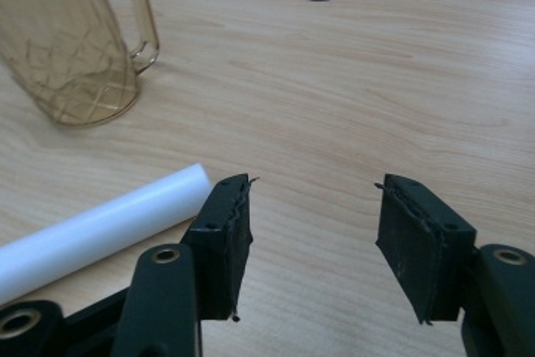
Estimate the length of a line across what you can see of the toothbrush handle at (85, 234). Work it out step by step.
True span ~ 2.4 cm
Edge pixels: (77, 215), (96, 260)
Span in pixels = sqrt((96 - 77)**2 + (260 - 215)**2) = 49 px
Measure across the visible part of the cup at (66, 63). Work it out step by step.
True span ~ 10.1 cm
Edge pixels: (3, 63), (152, 63)
Span in pixels = 152 - 3 = 149 px
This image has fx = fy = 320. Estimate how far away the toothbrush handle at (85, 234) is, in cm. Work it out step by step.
Distance = focal length * true span / span in pixels = 320 * 2.4 / 49 = 15.7 cm
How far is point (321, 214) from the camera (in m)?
0.178
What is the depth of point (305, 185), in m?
0.190
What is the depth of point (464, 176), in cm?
19.1
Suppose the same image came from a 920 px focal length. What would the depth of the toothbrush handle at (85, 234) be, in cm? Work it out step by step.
Distance = focal length * true span / span in pixels = 920 * 2.4 / 49 = 45.1 cm
